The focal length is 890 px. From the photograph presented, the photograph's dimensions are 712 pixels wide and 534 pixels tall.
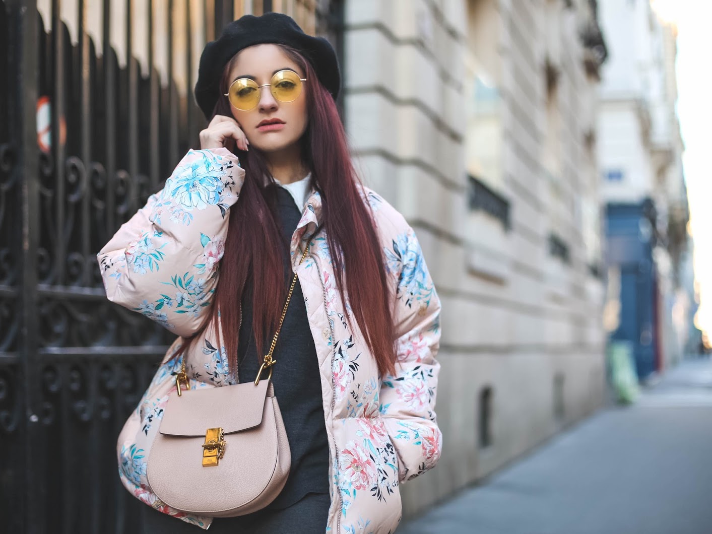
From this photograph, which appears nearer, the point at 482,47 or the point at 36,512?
the point at 36,512

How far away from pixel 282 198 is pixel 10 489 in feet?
5.65

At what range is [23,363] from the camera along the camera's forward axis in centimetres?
319

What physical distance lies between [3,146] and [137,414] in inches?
61.3

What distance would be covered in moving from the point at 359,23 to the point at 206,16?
1.54 metres

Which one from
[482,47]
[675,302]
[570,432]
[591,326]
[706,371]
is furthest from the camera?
[675,302]

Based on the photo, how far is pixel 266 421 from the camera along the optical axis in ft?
6.11

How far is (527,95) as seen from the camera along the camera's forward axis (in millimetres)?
10330

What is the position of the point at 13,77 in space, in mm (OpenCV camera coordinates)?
(-1252, -693, 3268)

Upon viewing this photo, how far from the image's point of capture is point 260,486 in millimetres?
1799

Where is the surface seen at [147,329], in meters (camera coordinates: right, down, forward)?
(-0.95, 0.28, 4.06)

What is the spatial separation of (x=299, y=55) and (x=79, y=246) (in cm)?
180

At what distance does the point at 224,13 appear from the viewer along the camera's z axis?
469 centimetres

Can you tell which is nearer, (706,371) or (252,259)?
(252,259)

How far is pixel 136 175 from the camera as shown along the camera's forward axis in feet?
13.1

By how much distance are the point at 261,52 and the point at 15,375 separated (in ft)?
5.58

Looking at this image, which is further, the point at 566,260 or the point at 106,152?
the point at 566,260

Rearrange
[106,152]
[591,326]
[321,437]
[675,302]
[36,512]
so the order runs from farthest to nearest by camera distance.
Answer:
[675,302] > [591,326] > [106,152] > [36,512] > [321,437]

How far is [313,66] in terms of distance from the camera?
7.34 ft

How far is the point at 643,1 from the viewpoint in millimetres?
28487

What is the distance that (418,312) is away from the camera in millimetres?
2195

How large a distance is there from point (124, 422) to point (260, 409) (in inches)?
85.4

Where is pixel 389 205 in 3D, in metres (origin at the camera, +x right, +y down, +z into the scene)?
(0.09, -0.16, 2.30)
